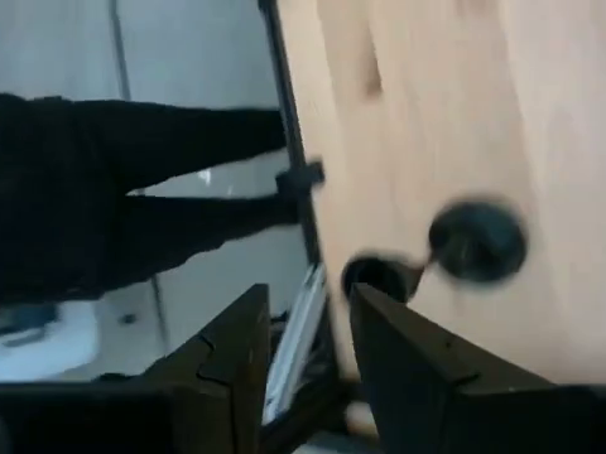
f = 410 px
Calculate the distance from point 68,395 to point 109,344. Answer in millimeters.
2438

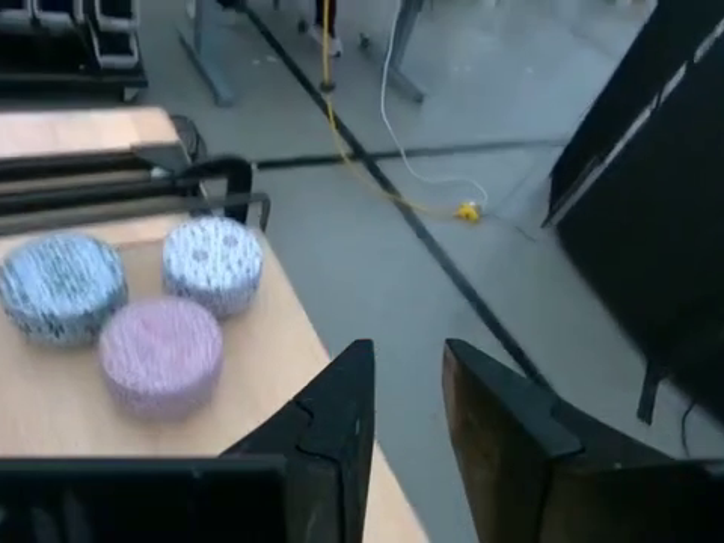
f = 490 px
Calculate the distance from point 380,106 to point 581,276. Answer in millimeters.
1348

